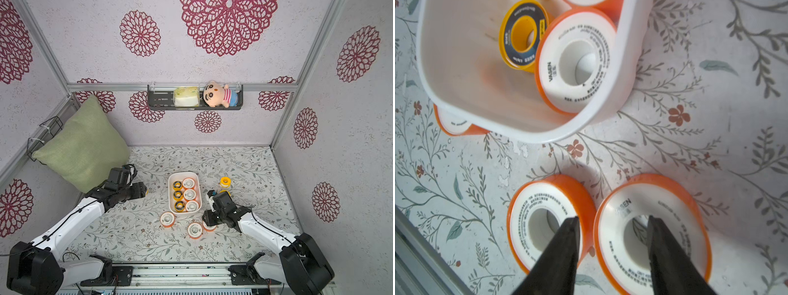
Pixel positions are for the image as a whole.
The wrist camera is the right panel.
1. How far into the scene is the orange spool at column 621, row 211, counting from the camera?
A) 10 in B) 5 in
B)
